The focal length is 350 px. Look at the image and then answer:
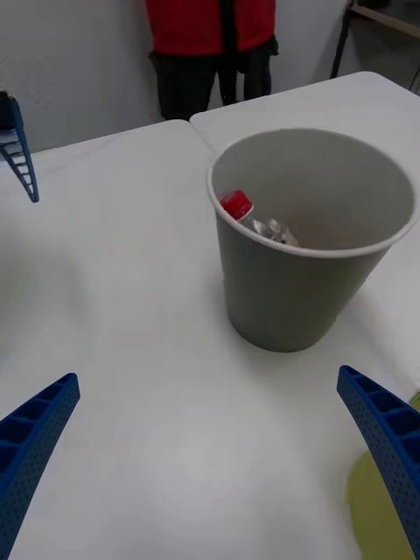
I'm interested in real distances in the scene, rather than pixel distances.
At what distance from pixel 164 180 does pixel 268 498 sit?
0.581m

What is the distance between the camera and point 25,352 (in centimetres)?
46.9

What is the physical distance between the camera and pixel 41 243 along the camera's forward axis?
0.596 meters

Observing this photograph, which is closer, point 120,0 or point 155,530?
point 155,530

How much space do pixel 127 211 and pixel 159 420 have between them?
1.296ft

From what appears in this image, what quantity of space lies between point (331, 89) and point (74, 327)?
91.5cm

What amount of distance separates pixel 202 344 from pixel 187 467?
6.17 inches

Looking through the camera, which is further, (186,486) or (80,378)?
(80,378)

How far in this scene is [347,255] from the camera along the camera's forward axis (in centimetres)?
27.1

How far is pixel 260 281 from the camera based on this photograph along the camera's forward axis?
340 mm

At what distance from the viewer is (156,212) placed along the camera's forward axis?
2.133 ft

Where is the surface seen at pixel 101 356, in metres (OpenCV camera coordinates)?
(-0.141, 0.100, 0.465)

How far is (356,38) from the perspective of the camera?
180.1 cm

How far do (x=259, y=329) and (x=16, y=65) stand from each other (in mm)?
1271

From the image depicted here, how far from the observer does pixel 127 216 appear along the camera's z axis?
642mm

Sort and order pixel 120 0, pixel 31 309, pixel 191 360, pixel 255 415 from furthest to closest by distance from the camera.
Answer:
pixel 120 0 > pixel 31 309 > pixel 191 360 > pixel 255 415

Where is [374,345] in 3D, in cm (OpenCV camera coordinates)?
(23.5, 8.7, 47.7)

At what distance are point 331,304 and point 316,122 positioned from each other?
642mm

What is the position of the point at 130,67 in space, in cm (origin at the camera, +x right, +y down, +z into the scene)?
(-29.0, -82.5, 130.5)

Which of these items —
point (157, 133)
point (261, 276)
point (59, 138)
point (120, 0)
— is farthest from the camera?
point (59, 138)

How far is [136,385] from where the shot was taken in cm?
44.1

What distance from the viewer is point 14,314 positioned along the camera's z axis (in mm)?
506
